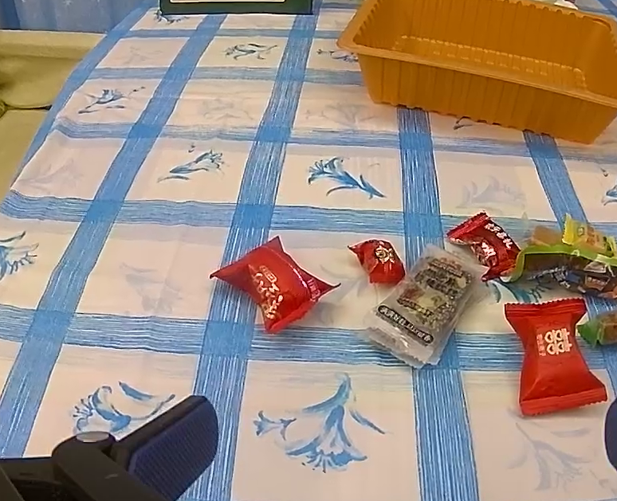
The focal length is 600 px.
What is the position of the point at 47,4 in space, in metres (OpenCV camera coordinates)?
(-0.661, -0.590, 1.273)

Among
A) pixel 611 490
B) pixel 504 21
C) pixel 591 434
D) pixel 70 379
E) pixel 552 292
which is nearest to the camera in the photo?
pixel 611 490

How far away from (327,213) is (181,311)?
131mm

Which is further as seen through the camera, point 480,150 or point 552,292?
point 480,150

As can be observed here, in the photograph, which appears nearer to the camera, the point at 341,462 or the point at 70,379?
the point at 341,462

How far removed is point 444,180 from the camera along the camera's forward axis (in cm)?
45.6

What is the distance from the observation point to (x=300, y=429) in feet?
0.976

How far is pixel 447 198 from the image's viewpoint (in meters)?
0.440

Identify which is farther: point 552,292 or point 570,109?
point 570,109

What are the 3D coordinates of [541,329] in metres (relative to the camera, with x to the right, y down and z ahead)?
(0.127, 0.044, 0.308)

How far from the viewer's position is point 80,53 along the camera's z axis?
1.144 metres

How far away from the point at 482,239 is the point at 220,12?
1.673 feet

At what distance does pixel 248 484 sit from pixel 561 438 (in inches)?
6.46

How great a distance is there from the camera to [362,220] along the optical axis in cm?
42.2

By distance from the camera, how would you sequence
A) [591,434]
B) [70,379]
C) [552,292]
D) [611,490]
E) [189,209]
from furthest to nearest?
[189,209], [552,292], [70,379], [591,434], [611,490]

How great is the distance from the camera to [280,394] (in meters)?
0.314

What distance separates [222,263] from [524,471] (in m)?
0.228

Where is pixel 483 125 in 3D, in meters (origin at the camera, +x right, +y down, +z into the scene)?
(0.157, -0.116, 0.520)

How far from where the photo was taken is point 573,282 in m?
0.350

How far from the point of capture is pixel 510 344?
1.096 feet

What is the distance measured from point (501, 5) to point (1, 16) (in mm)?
1287

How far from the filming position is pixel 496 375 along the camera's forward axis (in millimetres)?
317

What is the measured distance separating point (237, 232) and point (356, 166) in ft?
0.385
